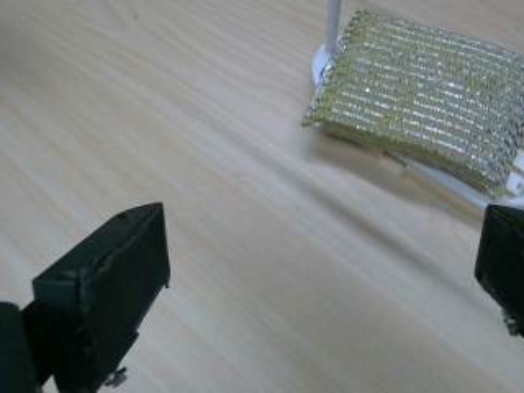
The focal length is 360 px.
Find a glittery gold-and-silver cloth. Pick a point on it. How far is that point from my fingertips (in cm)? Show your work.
Where the fingertips would meet: at (317, 217), depth ≈ 11.2 cm
Glittery gold-and-silver cloth: at (426, 94), depth ≈ 21.3 cm
Ahead = object depth - fingertip depth = 21.3 - 11.2 = 10.1 cm
Right of the fingertips ≈ 7.4 cm
Down from the fingertips ≈ -6.8 cm
Total distance = sqrt(ahead^2 + right^2 + down^2) = sqrt(10.1^2 + 7.4^2 + (-6.8)^2) = 14.2 cm
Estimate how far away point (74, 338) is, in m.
0.061
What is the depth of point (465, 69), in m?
0.217
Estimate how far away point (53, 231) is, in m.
0.227
